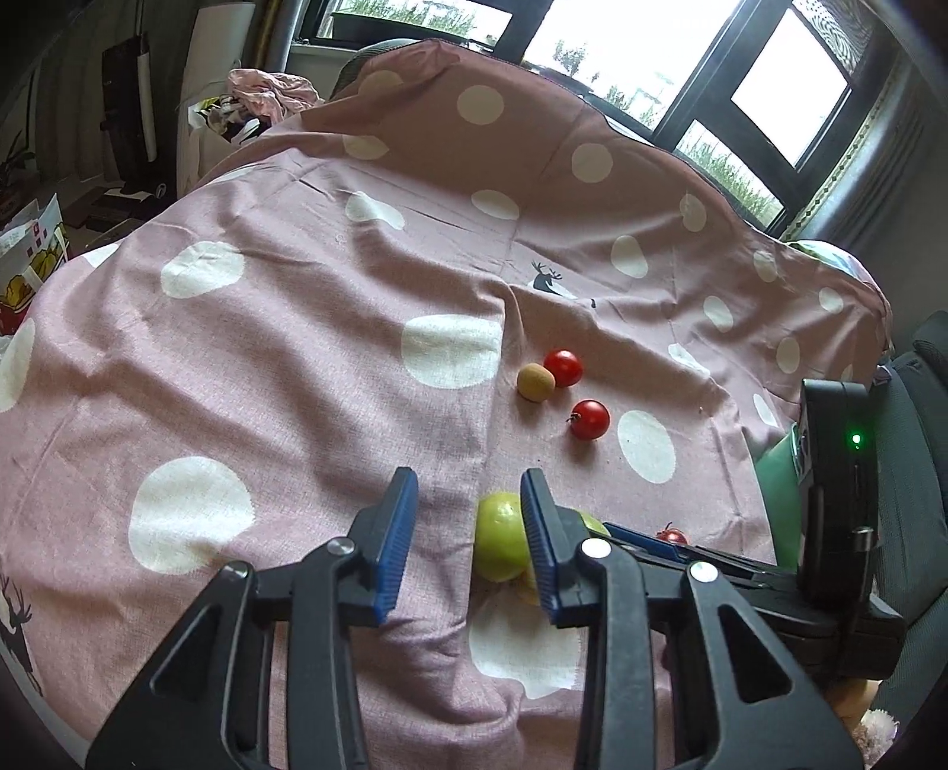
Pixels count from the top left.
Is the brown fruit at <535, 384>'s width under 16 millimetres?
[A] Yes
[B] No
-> [B] No
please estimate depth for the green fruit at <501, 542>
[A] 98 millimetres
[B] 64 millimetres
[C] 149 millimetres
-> [C] 149 millimetres
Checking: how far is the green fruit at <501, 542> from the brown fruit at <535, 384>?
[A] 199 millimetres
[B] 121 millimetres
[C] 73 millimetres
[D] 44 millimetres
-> [B] 121 millimetres
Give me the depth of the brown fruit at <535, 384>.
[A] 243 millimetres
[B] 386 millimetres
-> [A] 243 millimetres
